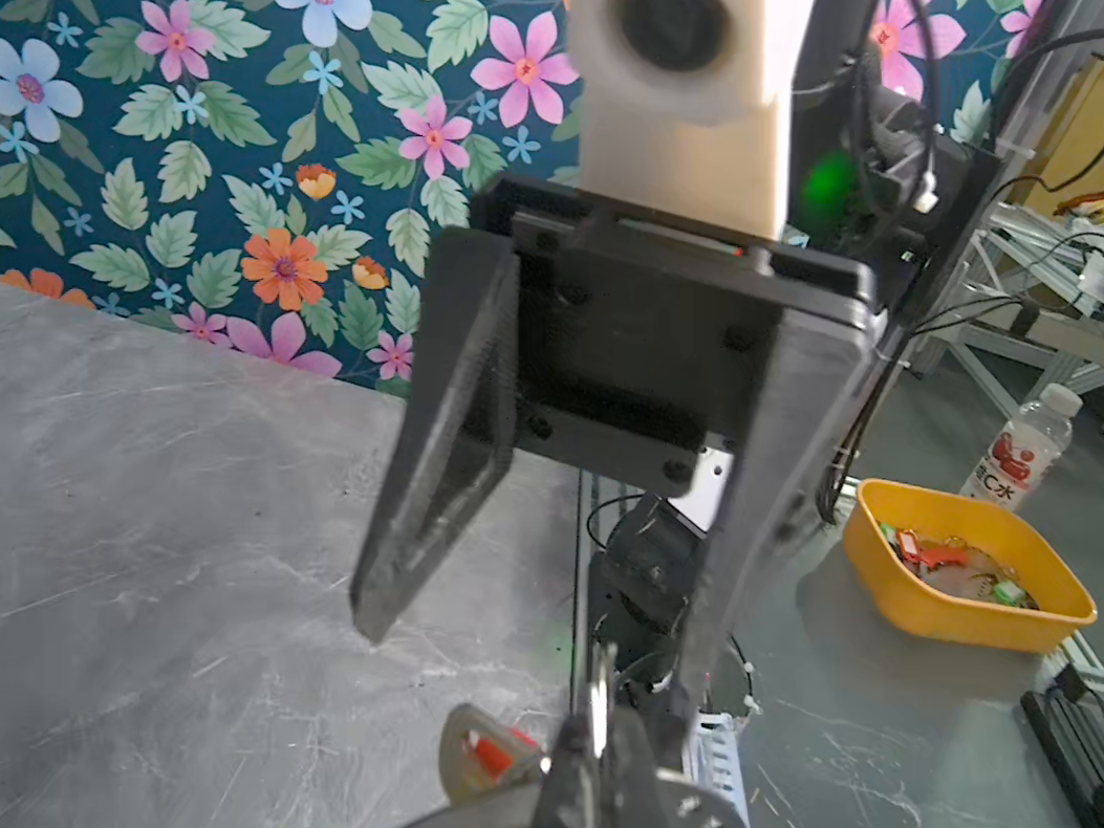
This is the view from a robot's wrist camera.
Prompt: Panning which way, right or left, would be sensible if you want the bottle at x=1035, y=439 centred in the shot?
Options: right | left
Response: right

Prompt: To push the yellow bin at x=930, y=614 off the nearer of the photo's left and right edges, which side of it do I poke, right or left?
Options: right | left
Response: left

